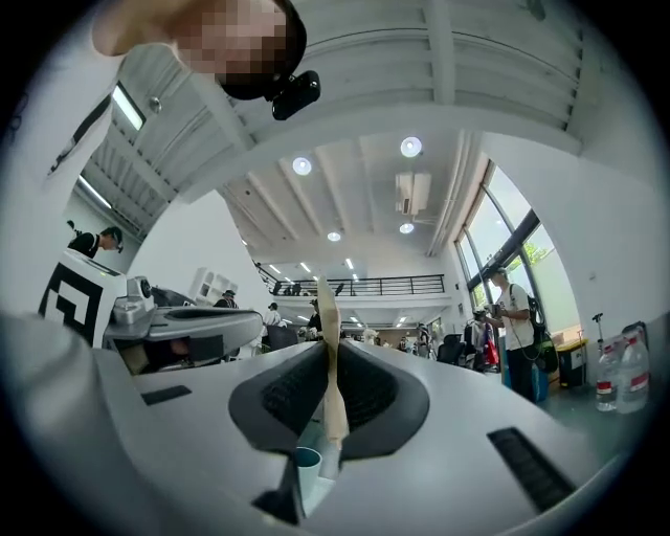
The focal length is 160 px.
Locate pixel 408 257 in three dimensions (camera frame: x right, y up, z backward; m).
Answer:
(3.172, 0.261, -6.283)

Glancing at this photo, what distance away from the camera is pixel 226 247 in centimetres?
348.9

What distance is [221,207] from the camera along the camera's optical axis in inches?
130.59

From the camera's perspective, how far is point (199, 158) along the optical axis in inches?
58.20

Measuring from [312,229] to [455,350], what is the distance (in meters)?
7.329

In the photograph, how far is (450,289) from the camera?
4.751m

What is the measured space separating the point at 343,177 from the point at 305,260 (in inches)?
171.33

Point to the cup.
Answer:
(306, 458)

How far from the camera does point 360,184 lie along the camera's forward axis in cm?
524.5

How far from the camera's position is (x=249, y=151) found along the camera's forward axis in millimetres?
1270

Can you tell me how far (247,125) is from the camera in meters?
1.175

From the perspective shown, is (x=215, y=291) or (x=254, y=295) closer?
(x=215, y=291)

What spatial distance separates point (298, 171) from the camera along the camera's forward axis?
13.498ft

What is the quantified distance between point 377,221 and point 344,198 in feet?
5.648

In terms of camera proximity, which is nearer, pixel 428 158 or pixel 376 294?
pixel 428 158

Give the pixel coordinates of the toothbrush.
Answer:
(330,357)

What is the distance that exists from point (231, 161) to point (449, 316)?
6887 millimetres

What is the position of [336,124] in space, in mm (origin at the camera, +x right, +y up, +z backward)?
(27, 1131, -1043)
